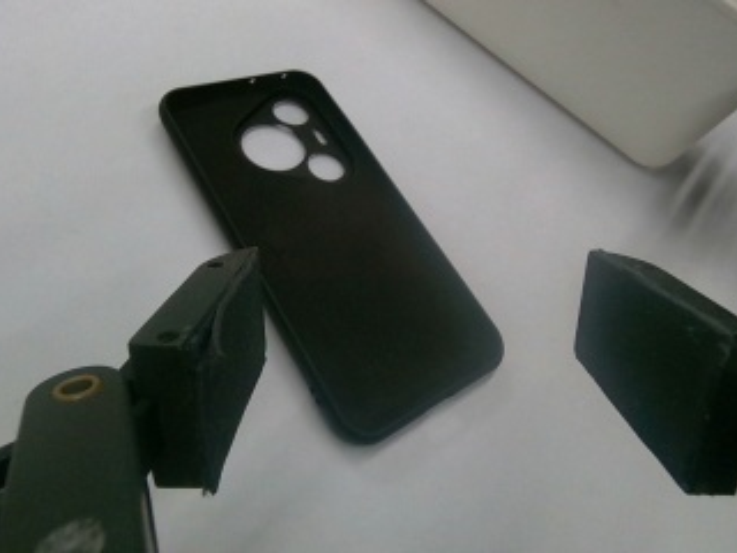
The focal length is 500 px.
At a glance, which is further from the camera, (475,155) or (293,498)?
(475,155)

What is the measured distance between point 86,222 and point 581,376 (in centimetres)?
20.5

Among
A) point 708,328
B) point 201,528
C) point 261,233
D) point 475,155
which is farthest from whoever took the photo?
point 475,155

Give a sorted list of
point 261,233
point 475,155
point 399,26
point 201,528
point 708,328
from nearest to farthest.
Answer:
point 708,328
point 201,528
point 261,233
point 475,155
point 399,26

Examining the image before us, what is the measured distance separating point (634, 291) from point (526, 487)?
4.62 inches

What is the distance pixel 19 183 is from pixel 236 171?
78 millimetres

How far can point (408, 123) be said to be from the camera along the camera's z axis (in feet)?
0.874

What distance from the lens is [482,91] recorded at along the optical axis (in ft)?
0.997

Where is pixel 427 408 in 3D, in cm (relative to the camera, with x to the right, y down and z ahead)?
(2.1, 4.8, 18.0)

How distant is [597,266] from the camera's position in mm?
99

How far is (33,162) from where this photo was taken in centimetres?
18.8

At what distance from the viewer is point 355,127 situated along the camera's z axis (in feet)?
0.829

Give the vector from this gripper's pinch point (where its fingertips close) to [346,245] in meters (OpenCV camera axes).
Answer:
(-0.019, -0.015, 0.097)

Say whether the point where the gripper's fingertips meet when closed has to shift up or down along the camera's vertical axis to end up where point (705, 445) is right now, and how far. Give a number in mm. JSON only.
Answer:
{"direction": "down", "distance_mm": 23}

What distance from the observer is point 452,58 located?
312 mm

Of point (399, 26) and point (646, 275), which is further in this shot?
point (399, 26)

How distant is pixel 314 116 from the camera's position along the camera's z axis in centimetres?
24.6

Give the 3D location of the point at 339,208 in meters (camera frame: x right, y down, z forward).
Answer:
(-0.012, -0.030, 0.218)

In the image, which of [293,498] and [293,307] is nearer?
[293,498]

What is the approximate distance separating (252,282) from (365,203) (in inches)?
5.22

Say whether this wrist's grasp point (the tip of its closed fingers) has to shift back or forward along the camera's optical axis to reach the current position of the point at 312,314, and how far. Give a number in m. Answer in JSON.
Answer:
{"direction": "forward", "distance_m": 0.075}

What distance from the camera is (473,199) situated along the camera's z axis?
0.250m

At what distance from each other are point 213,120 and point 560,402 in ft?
0.629

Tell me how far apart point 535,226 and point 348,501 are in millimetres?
163

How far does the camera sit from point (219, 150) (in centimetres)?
21.5

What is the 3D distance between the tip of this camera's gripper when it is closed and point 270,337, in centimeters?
8.4

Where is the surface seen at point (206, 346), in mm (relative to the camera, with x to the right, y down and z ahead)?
(-24, 10, 73)
